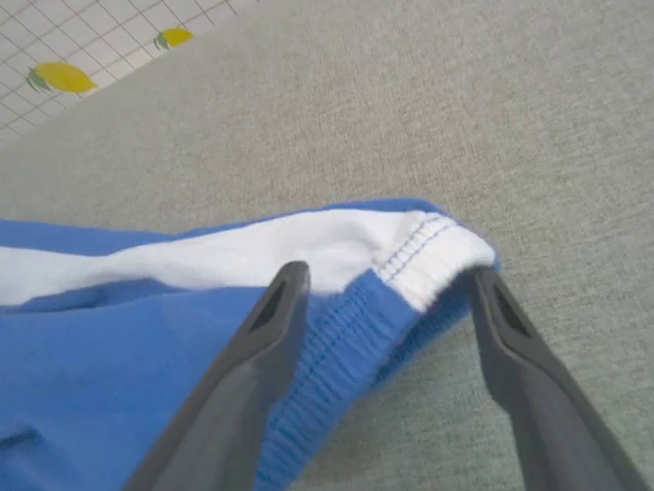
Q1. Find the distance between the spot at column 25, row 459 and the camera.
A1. about 16.1 cm

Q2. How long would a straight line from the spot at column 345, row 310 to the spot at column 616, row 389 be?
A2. about 7.6 cm

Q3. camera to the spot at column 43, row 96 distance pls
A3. about 92.3 cm

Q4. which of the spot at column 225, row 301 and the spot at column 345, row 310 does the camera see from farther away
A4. the spot at column 225, row 301

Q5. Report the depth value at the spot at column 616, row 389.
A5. about 10.7 cm

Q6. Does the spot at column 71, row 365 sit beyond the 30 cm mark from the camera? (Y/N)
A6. N

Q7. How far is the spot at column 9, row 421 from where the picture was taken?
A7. about 16.2 cm

